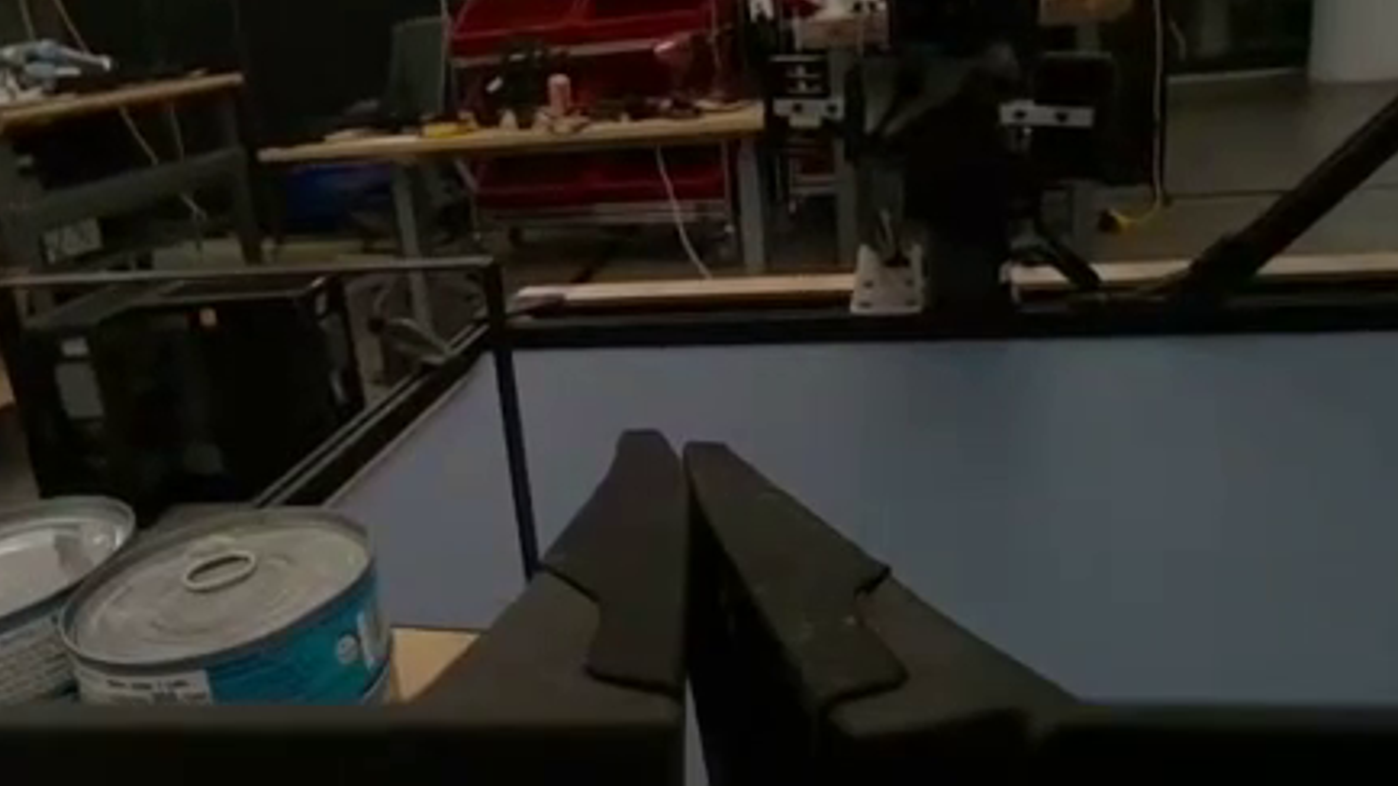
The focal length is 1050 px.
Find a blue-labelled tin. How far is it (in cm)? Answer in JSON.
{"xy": [227, 616], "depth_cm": 27.9}
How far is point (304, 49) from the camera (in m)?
4.07
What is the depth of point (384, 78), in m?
4.02
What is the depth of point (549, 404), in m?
0.71
